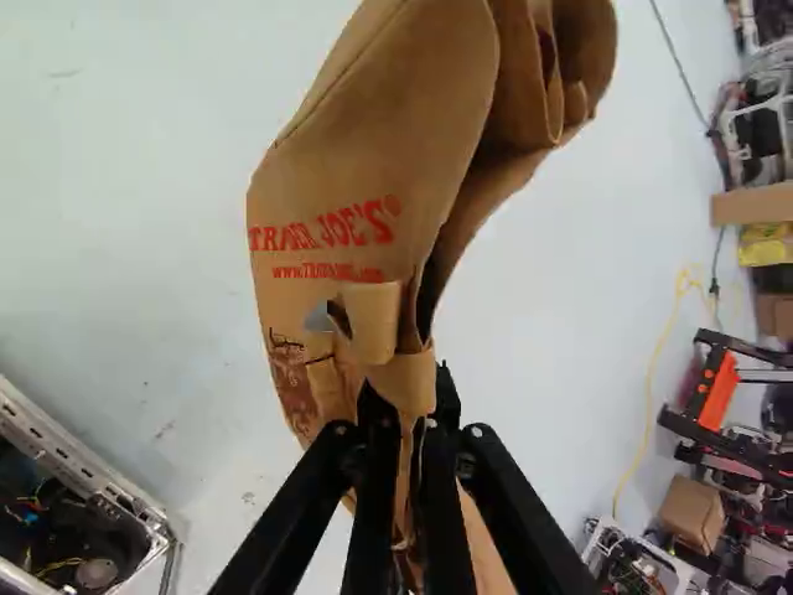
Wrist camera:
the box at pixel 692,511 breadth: 44 cm
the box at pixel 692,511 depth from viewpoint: 185 cm
